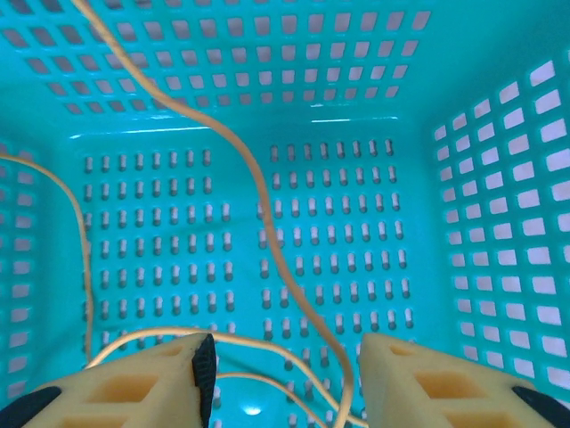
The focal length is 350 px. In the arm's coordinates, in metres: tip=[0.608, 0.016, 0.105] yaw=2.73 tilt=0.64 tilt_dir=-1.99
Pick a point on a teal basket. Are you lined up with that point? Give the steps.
Teal basket: pixel (485, 179)
Spot straight below the gripper: (285, 320)
Offset right in the picture ≈ 0.085 m
Offset up in the picture ≈ 0.060 m
Picture right, in the arm's axes = (cos(yaw), sin(yaw)) = (cos(2.73), sin(2.73)) = (-0.916, 0.400)
Picture up, in the arm's axes = (-sin(yaw), cos(yaw)) = (-0.400, -0.916)
Move = offset right × picture right + offset up × picture up = 0.085 × (-0.916, 0.400) + 0.060 × (-0.400, -0.916) = (-0.102, -0.021) m
Target = tip + move = (0.608, 0.016) + (-0.102, -0.021) = (0.506, -0.005) m
Distance to move = √((-0.102)² + (-0.021)²) = 0.104 m
Lined up (within 0.02 m)? 0.104 ≥ 0.02, so no
